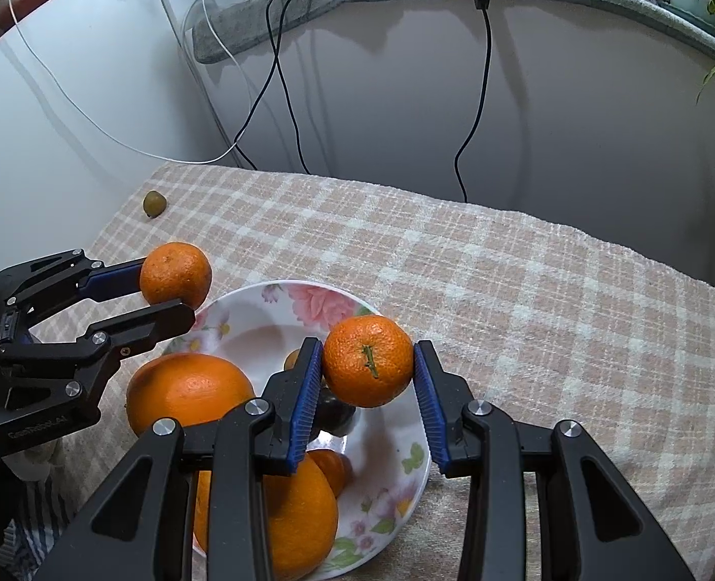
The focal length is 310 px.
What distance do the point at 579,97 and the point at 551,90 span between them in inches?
1.23

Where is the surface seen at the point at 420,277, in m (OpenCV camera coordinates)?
(0.043, -0.009, 0.212)

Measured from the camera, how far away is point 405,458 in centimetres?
12.8

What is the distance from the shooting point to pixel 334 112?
38.8cm

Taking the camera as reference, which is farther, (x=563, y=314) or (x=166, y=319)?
(x=563, y=314)

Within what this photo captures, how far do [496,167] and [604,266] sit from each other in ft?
0.69

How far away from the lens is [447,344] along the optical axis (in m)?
0.18

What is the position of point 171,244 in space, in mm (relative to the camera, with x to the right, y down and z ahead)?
(-96, -22, 139)

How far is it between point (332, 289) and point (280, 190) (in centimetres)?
16.7

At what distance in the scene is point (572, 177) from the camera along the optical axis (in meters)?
0.29

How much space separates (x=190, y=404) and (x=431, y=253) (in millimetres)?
181

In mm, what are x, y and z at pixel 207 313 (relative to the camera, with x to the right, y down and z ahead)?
(-101, 16, 193)

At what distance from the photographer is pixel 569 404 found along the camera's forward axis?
143 millimetres

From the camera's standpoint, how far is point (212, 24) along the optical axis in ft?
0.98

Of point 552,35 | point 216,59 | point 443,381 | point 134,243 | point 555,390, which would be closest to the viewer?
point 443,381

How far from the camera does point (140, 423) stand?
0.12 meters

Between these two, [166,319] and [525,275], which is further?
[525,275]

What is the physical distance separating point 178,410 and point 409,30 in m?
0.38

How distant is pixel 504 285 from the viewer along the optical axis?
0.19 meters

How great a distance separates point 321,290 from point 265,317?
4.2cm

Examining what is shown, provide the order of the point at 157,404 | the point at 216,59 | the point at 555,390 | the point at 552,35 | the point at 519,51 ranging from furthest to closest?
1. the point at 216,59
2. the point at 519,51
3. the point at 552,35
4. the point at 555,390
5. the point at 157,404

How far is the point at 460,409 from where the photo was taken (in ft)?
0.26

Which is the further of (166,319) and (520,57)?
(520,57)
